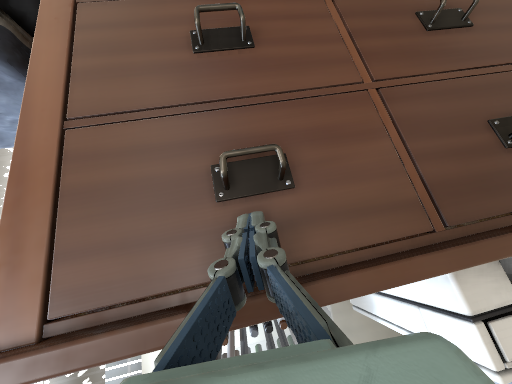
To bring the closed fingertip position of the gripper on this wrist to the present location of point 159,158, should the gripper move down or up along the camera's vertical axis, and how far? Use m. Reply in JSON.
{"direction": "up", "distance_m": 0.073}

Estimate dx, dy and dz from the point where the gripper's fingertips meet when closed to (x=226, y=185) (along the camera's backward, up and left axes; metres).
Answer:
(-0.032, 0.042, 0.027)

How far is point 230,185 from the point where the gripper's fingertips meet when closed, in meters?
0.06

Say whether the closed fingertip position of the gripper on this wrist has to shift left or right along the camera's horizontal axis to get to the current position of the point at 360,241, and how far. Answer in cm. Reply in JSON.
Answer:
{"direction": "right", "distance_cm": 11.1}

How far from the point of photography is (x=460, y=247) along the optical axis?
0.18 meters

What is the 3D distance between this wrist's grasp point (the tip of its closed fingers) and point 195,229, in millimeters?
65

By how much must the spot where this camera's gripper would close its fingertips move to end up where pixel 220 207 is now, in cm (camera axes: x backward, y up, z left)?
(-3.7, 1.9, 3.5)

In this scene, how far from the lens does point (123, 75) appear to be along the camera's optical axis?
0.25m

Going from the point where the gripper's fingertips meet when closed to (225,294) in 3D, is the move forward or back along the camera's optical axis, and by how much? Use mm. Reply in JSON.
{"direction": "back", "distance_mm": 70}

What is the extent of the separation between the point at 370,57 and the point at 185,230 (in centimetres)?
34.9

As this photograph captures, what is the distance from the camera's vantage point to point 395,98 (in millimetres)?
263

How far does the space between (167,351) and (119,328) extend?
12.8 cm

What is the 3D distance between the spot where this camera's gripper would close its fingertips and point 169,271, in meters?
0.09

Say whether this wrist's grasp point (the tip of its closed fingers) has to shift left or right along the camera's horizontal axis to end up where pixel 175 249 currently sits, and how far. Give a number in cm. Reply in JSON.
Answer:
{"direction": "left", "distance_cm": 7.6}

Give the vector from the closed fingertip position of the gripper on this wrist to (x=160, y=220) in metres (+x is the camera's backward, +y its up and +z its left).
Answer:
(-0.029, 0.006, 0.094)

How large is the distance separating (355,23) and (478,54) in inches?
7.70

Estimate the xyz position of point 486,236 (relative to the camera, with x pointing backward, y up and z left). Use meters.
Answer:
(-0.197, -0.045, -0.235)

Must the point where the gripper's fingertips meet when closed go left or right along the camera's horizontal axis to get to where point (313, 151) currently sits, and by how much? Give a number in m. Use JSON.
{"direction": "right", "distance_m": 0.071}

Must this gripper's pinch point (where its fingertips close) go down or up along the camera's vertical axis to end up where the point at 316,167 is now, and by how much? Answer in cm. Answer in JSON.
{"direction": "up", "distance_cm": 6.4}

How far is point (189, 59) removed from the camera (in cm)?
26.4
